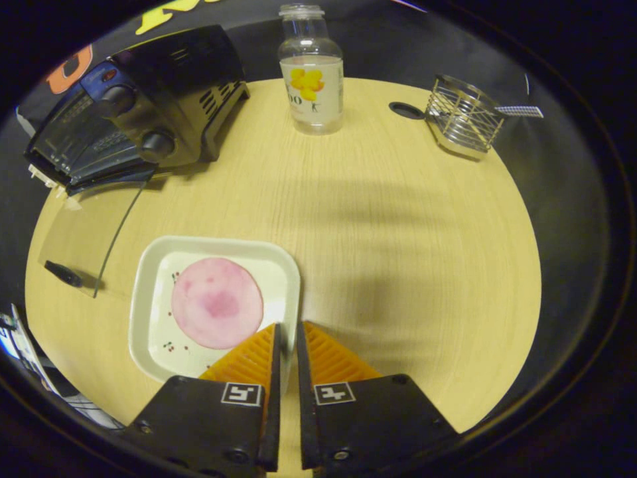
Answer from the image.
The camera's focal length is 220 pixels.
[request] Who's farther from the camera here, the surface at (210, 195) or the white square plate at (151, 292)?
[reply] The surface at (210, 195)
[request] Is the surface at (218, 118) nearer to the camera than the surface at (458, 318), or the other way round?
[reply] The surface at (458, 318)
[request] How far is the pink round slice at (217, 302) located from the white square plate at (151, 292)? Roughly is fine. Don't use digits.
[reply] Seven centimetres
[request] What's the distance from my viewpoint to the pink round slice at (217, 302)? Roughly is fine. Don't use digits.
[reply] Fourteen centimetres
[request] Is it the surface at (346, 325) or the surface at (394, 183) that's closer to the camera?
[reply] The surface at (346, 325)
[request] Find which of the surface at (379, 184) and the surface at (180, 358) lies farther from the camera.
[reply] The surface at (379, 184)
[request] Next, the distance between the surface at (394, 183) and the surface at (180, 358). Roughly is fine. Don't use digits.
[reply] Twenty-seven centimetres
